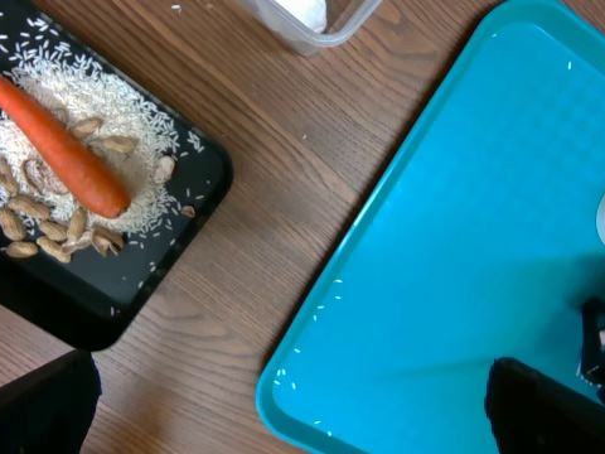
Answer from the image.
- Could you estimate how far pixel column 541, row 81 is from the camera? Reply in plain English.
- About 327 mm from the camera.
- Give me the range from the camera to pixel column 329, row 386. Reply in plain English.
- Pixel column 329, row 386 sits about 364 mm away.
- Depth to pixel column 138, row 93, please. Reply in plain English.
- 295 mm.
